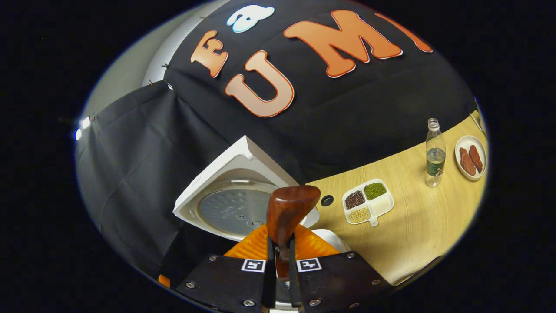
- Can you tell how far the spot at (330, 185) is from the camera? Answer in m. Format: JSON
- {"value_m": 0.582}
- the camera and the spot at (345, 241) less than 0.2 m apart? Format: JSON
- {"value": false}
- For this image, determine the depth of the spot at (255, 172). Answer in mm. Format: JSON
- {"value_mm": 165}
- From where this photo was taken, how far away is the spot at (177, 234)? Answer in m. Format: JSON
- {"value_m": 0.511}
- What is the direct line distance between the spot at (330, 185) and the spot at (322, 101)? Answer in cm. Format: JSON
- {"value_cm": 40.5}
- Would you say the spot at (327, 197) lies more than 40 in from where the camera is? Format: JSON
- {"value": false}
